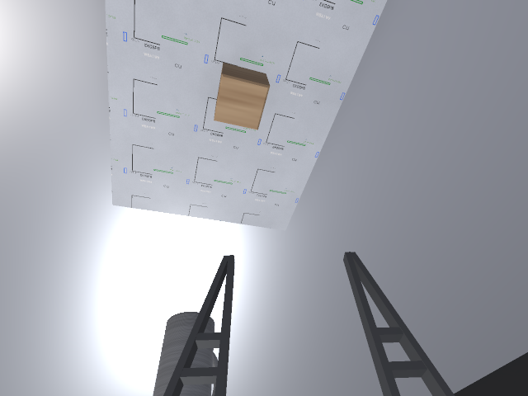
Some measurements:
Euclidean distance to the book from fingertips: 15.0 cm
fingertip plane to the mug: 9.2 cm
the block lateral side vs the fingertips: left
